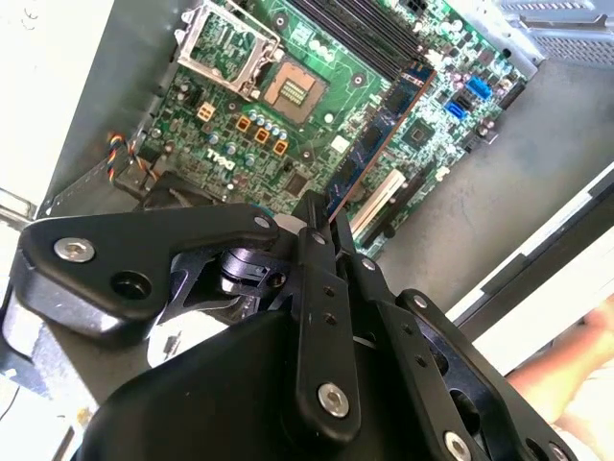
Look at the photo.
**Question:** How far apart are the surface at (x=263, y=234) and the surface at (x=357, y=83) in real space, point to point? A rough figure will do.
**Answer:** 0.24 m

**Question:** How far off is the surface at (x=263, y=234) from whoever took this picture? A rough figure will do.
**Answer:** 0.11 m

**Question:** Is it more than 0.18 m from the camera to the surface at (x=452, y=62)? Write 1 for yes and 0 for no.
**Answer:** 1

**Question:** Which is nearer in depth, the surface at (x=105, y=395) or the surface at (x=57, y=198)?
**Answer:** The surface at (x=105, y=395)

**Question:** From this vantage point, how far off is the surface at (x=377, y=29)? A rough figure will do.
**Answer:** 0.29 m

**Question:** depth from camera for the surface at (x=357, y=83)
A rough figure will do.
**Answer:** 0.31 m

